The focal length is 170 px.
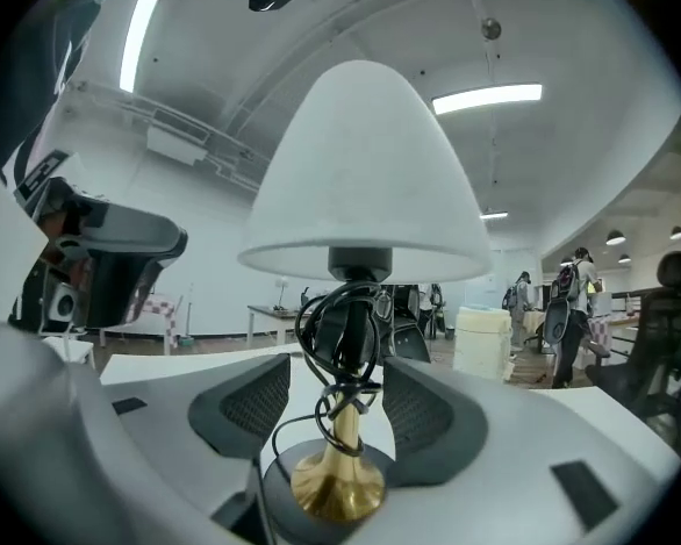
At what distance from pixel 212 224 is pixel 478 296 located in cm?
621.4

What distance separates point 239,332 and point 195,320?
2.761 feet

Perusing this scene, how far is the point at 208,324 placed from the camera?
97.56 inches

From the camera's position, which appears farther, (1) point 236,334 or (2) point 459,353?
(1) point 236,334

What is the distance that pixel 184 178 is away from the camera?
209.2cm

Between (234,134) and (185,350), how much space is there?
3.407 metres

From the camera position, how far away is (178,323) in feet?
6.835

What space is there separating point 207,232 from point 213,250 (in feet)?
1.040

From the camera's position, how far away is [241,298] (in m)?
2.990

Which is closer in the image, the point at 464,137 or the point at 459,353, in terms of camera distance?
the point at 459,353

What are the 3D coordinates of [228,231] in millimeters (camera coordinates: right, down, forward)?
(-2030, -727, 2793)

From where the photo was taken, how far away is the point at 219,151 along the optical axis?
204.9 centimetres

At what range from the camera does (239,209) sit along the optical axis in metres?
2.939

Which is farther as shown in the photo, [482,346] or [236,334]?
[236,334]

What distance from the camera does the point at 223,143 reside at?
6.826 feet

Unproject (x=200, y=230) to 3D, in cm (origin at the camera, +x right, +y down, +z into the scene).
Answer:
(-234.0, -68.5, 240.6)

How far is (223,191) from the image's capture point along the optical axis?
2.670m
